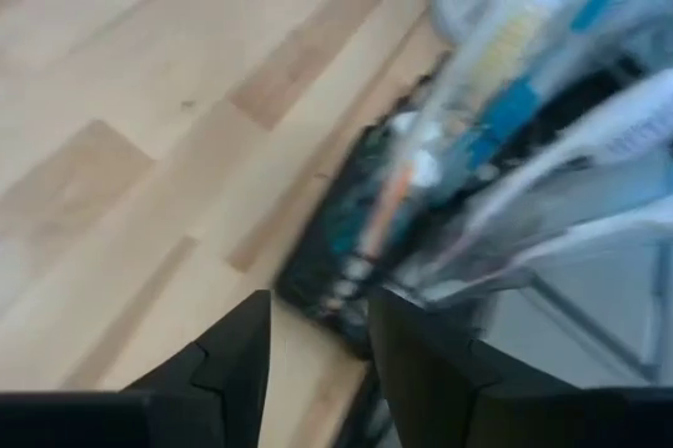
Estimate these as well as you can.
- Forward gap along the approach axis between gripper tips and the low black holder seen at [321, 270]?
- 12.3 centimeters
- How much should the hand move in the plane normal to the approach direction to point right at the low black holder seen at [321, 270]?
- 1.0 centimeters to the right / 5.1 centimeters down
